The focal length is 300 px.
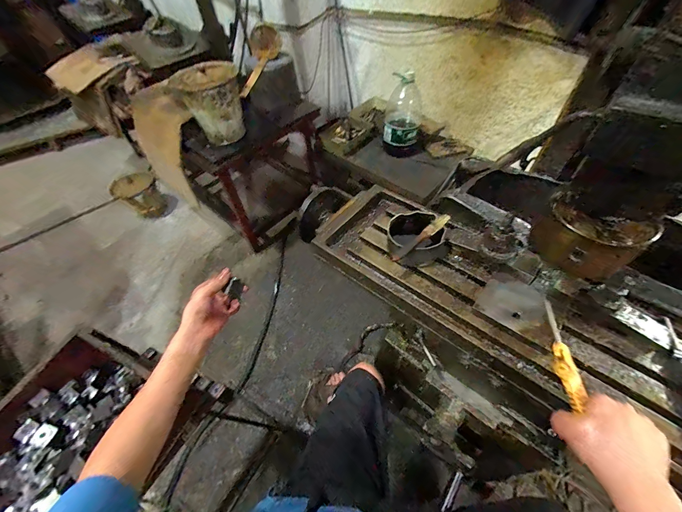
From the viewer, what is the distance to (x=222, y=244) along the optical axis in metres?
1.863

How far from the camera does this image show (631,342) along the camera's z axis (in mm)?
479

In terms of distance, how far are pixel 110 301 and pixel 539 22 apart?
7.549 ft

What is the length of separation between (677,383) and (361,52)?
207.2 cm

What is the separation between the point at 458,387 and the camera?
615 millimetres

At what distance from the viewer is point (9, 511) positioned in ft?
1.503

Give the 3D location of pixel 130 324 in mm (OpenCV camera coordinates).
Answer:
(-1123, 366, 1593)

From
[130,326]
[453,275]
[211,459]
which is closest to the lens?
[453,275]

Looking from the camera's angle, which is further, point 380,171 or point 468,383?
point 380,171

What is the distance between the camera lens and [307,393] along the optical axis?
1103 mm

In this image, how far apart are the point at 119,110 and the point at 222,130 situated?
111.7 cm

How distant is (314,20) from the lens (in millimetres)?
1725

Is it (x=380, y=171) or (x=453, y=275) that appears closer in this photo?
(x=453, y=275)

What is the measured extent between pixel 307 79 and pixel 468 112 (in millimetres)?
1039

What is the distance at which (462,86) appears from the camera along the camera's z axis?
1.539 meters

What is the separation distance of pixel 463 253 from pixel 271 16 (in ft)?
8.104

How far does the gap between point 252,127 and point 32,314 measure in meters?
1.768

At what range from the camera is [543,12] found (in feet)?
3.812

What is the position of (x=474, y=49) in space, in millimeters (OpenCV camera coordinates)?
(631, -972, 1406)

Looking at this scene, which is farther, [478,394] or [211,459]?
[211,459]

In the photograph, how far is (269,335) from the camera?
146.3 centimetres

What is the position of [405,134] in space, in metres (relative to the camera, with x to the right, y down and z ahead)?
(0.322, -0.602, 1.479)

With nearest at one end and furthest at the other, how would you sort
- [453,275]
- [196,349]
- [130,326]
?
[196,349]
[453,275]
[130,326]
